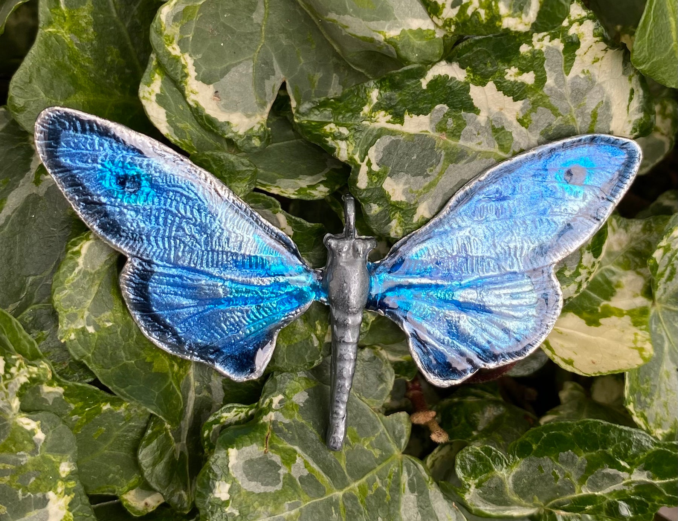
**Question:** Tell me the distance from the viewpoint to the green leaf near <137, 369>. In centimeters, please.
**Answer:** Approx. 11.5cm

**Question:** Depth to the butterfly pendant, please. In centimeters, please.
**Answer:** Approx. 11.4cm

